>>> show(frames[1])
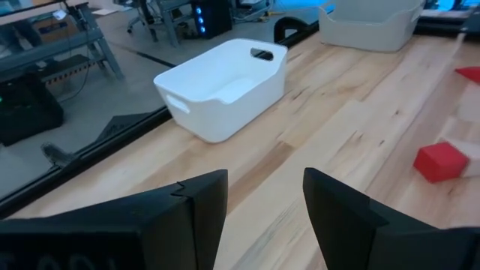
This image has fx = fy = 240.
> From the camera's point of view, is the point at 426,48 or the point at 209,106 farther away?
The point at 426,48
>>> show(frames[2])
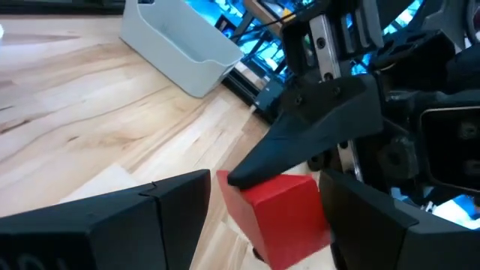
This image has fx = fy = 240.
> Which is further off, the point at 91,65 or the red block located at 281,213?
The point at 91,65
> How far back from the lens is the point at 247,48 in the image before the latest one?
472 mm
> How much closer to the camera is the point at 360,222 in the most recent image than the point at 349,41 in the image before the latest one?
479 mm
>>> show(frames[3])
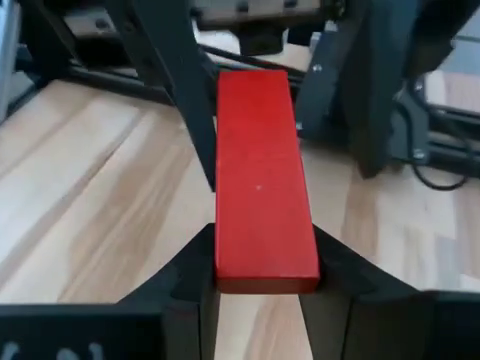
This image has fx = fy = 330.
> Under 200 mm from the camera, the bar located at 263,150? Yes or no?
Yes
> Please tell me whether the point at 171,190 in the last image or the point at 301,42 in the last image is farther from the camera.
The point at 301,42 in the last image
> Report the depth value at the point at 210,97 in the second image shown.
467 mm
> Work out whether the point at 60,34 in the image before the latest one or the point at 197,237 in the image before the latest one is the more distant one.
The point at 60,34 in the image before the latest one
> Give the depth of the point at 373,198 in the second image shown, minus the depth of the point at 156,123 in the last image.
-278 mm
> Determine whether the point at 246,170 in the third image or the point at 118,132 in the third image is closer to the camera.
The point at 246,170 in the third image
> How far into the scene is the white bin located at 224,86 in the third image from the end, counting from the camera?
499 mm
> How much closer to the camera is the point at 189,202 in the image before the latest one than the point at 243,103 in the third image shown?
27 mm
